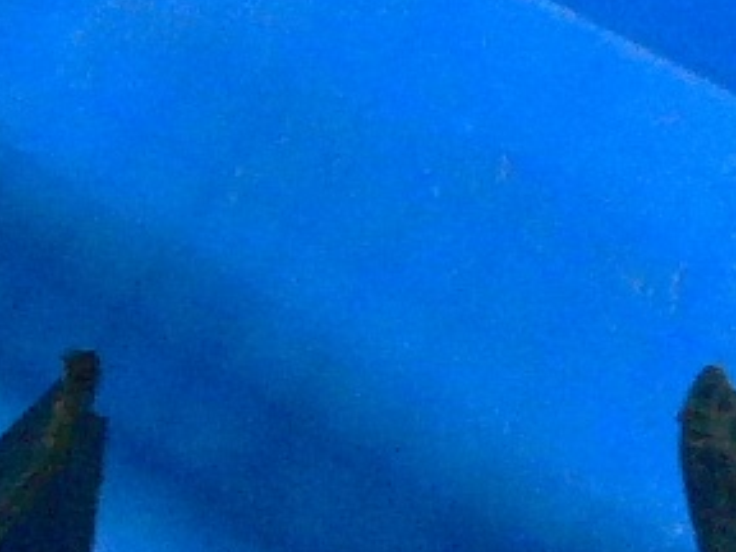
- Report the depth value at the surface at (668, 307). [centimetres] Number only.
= 24.0
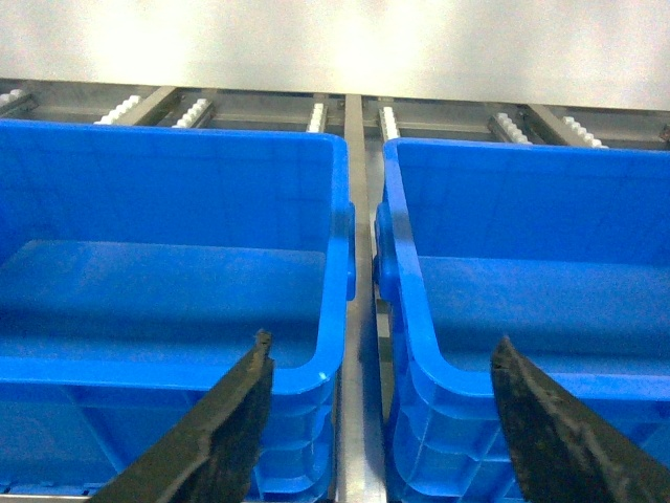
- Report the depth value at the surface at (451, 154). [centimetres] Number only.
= 46.2
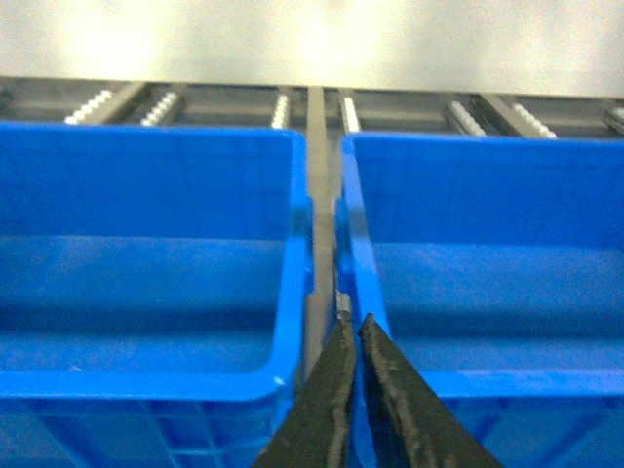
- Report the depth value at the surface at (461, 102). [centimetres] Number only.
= 104.9
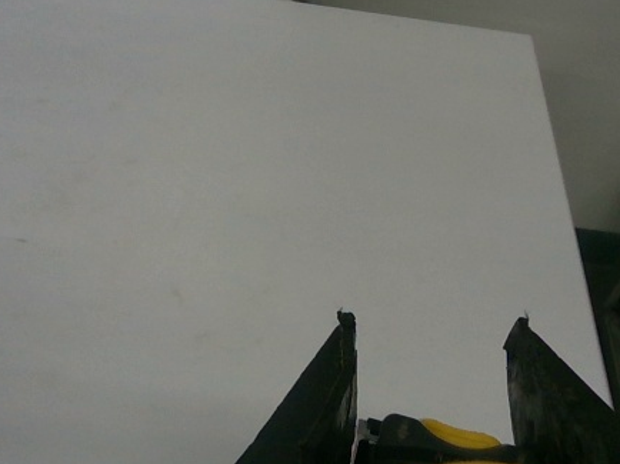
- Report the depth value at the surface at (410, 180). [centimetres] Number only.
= 41.9
